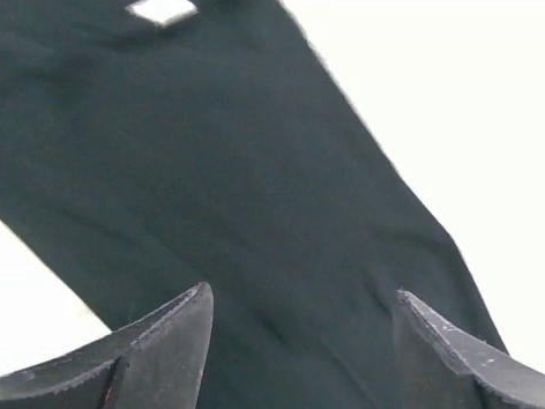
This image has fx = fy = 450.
does the gripper need to shift left to line up with the black cloth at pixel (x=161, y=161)
Return a boolean.
True
does the gripper need to shift left to line up with the white label
Return a boolean.
True
Moving forward 20 centimetres along where it's aimed, does the hand stay short of the white label? Return a boolean.
True
